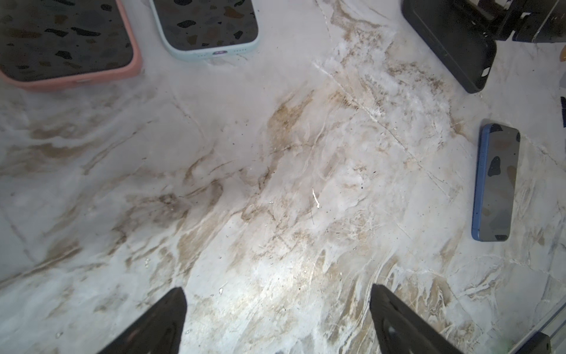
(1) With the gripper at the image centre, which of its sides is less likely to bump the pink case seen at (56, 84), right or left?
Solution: right
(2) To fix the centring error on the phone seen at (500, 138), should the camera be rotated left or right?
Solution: right
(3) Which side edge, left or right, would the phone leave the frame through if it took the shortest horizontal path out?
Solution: right
